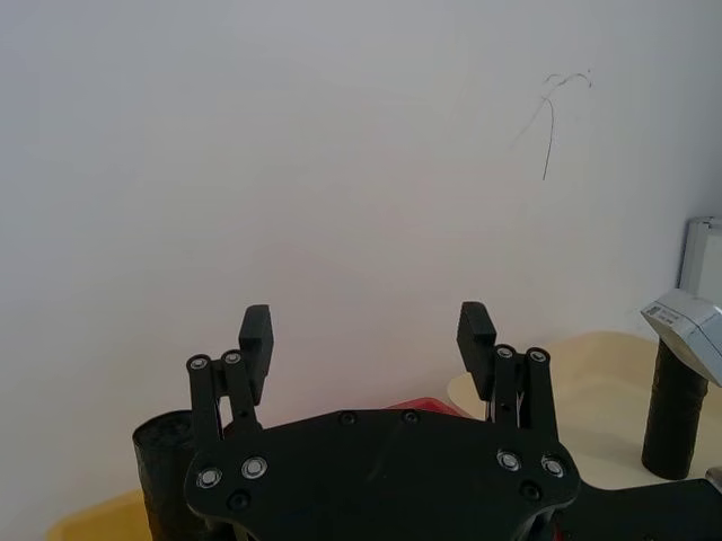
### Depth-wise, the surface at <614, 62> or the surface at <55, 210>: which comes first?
The surface at <55, 210>

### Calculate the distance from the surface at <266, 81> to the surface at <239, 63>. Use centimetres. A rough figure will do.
Around 3 cm

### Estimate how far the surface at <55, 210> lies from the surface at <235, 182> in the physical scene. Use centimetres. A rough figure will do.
Around 15 cm

